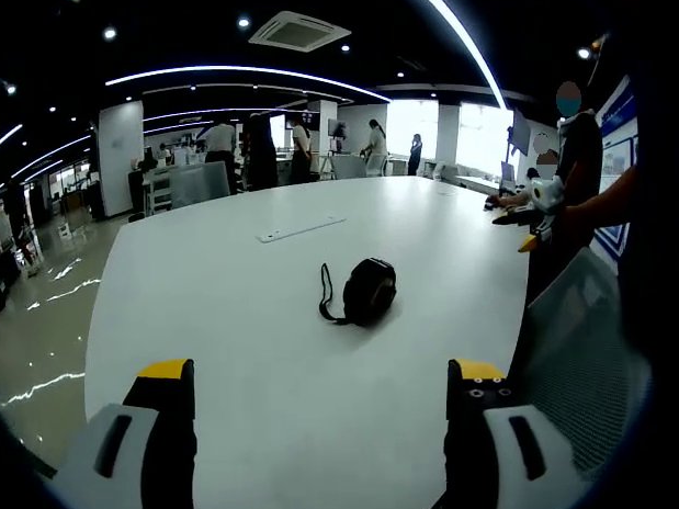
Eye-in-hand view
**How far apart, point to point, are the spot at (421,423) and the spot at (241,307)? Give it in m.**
Approximately 0.299m.

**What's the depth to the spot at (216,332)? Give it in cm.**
Approximately 28.1cm.

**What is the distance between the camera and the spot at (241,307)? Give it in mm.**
Approximately 335mm.

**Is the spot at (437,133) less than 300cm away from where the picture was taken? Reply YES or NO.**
NO.

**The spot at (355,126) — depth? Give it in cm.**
Approximately 667.7cm.

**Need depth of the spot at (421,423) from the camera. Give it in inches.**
Approximately 7.3in.

